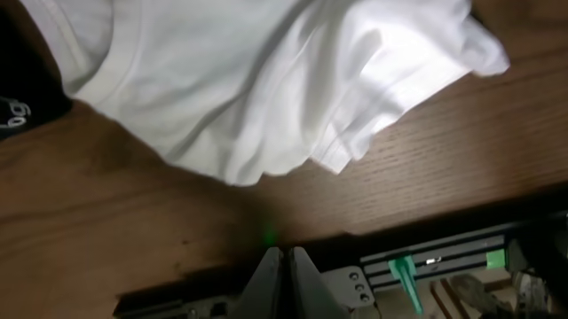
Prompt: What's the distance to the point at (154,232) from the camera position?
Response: Roughly 28.8 centimeters

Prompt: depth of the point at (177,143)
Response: Roughly 22.9 centimeters

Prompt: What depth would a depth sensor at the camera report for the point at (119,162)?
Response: Roughly 24.1 centimeters

